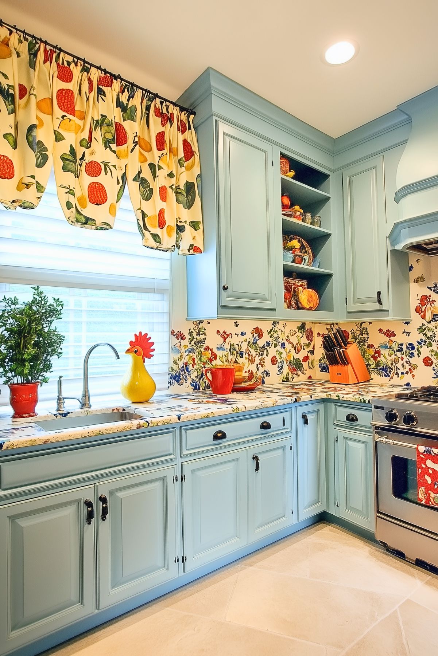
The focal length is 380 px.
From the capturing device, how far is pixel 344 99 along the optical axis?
2422mm

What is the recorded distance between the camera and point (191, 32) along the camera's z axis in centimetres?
187

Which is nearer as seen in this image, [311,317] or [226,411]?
[226,411]

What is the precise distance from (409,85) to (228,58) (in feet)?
3.69

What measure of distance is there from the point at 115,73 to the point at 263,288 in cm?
149

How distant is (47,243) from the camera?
6.57 feet

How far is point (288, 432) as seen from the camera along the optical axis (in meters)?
2.32

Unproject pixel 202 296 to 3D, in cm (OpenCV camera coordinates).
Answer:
(-10, -19, 233)

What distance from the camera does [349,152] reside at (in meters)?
2.88

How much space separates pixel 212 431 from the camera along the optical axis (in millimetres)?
1940

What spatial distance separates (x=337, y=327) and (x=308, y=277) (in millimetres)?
521

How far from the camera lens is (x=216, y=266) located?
223 centimetres

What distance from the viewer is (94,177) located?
1.96 m

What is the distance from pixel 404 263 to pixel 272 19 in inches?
68.5

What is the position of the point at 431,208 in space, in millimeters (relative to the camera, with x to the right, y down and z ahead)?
(1236, -692, 2207)

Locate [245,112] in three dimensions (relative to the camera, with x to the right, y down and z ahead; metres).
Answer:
(0.16, -1.36, 2.38)

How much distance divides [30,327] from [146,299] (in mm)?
778

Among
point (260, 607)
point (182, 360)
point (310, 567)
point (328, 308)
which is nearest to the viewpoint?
point (260, 607)

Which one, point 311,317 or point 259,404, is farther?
point 311,317

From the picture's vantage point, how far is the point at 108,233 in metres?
2.22

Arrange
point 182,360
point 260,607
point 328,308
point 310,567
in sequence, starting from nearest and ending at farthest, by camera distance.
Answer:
point 260,607 < point 310,567 < point 182,360 < point 328,308

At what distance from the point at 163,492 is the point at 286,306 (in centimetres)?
156

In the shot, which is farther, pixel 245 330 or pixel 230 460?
pixel 245 330
